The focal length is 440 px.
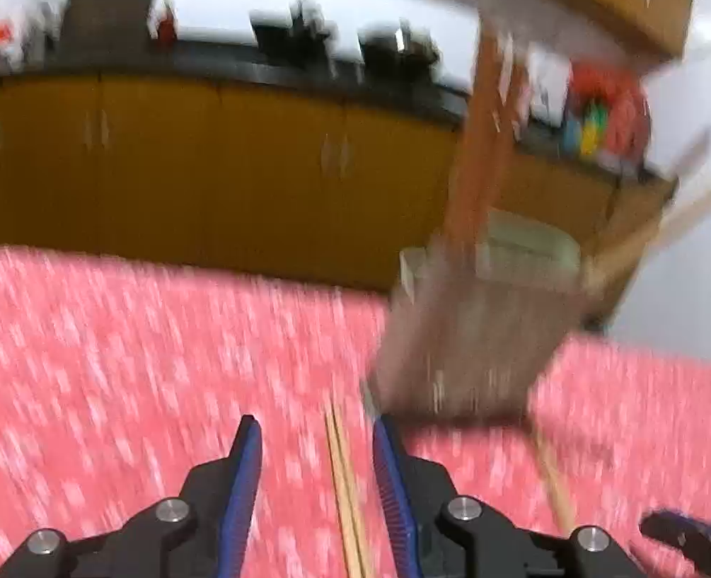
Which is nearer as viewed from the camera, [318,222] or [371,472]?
[371,472]

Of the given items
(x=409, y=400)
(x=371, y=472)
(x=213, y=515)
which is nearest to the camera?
(x=213, y=515)

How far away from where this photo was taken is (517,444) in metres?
0.309

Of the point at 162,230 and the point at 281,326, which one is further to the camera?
the point at 162,230

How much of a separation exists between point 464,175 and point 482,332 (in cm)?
10.7

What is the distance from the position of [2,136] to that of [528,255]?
150.7 cm

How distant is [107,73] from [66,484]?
48.76 inches

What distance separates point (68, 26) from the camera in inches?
48.36

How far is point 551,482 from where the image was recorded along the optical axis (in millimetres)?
278

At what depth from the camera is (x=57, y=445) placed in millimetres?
201

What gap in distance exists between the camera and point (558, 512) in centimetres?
25.4

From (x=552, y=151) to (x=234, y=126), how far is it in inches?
42.21

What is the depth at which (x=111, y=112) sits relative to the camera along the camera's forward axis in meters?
1.069

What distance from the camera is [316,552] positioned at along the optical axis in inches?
7.83

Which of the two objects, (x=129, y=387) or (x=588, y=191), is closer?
(x=129, y=387)

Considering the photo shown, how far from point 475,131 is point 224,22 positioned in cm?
172.1

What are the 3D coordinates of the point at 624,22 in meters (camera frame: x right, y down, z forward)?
(1.224, -1.206, 1.395)

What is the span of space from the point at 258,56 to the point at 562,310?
59.64 inches

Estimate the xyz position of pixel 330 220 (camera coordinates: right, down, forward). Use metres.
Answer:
(-0.081, -0.224, 1.404)

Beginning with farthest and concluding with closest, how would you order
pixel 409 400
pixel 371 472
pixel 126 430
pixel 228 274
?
1. pixel 228 274
2. pixel 409 400
3. pixel 371 472
4. pixel 126 430

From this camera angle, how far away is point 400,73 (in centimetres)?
140.6

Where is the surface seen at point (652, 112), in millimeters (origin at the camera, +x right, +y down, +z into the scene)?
(1482, -896, 1653)

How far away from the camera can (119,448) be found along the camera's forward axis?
0.711 feet
